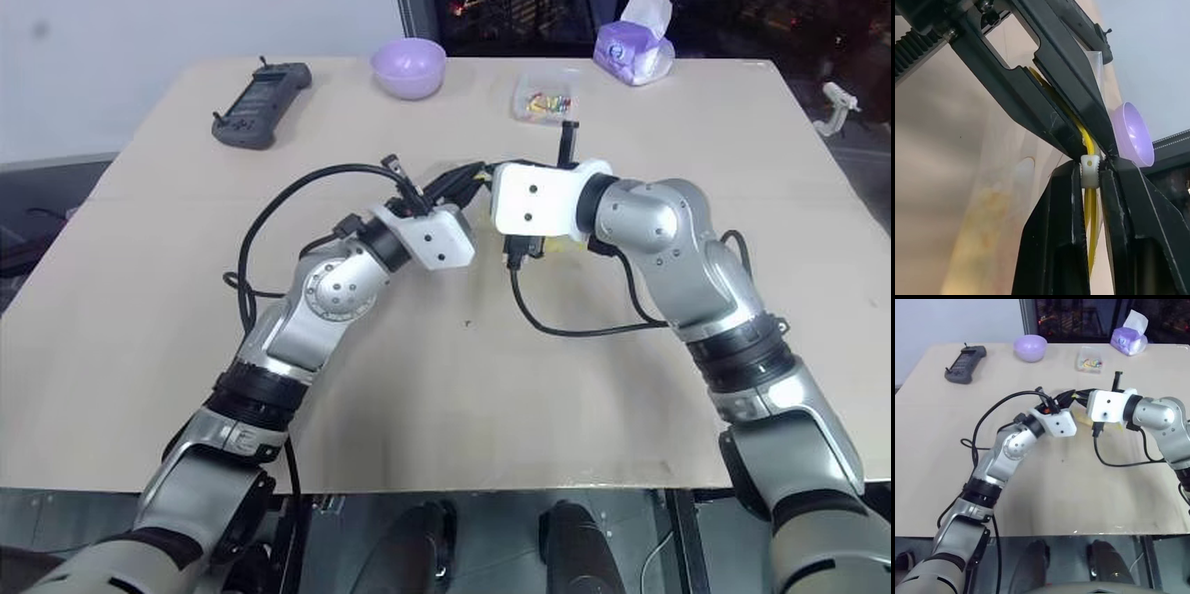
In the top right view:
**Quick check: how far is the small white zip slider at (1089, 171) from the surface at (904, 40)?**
9.2 centimeters

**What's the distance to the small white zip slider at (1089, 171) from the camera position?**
8.8 centimeters

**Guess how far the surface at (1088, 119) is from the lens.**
10.0 centimeters

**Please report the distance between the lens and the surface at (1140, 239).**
6.1 centimeters

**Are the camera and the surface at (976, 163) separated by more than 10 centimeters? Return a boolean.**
True

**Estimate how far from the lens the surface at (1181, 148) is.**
64.2 centimeters

